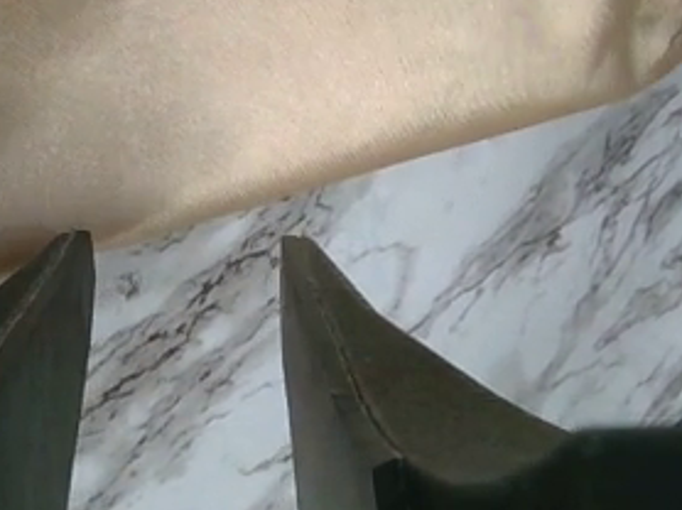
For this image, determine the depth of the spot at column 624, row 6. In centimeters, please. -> 23.0cm
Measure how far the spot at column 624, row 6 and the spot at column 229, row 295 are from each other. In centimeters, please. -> 11.5cm
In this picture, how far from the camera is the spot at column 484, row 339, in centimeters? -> 30.3cm
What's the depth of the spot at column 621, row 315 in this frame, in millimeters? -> 371mm
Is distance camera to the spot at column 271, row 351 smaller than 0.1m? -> no
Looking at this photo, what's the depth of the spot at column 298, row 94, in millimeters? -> 180mm
